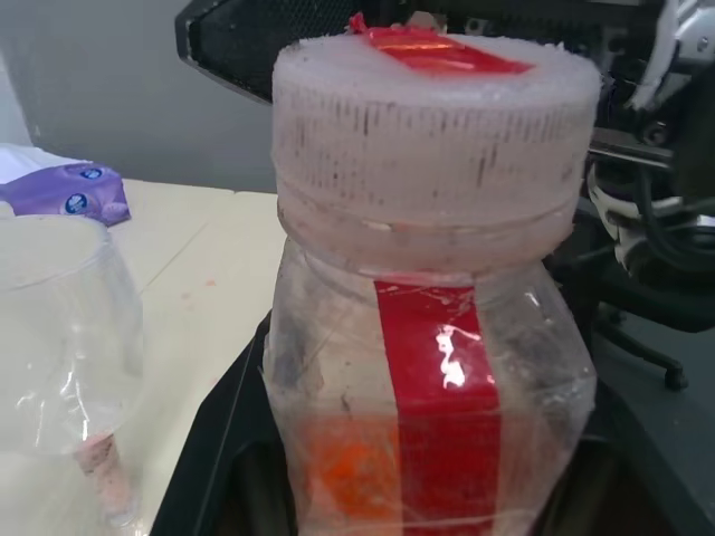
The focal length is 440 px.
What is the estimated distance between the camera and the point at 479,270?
2.31 inches

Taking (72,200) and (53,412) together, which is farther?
(72,200)

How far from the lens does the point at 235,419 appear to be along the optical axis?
6.2 cm

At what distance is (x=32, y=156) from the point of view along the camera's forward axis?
1.810ft

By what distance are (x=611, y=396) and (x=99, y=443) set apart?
0.23 m

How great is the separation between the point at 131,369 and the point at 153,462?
0.12m

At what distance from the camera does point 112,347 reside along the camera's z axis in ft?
0.60

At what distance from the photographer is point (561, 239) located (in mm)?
62

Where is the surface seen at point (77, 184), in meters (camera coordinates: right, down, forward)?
(-0.341, -0.105, 0.529)

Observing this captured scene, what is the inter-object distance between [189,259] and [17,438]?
0.34 metres

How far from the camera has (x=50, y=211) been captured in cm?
50.7

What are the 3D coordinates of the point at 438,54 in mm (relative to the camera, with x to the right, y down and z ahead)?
(11, -31, 62)

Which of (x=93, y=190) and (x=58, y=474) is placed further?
(x=93, y=190)

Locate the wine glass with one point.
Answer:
(68, 336)

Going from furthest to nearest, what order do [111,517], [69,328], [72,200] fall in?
[72,200]
[111,517]
[69,328]

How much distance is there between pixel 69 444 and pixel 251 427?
0.17 m

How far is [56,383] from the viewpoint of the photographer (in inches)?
6.63

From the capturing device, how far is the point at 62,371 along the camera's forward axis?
16.7cm
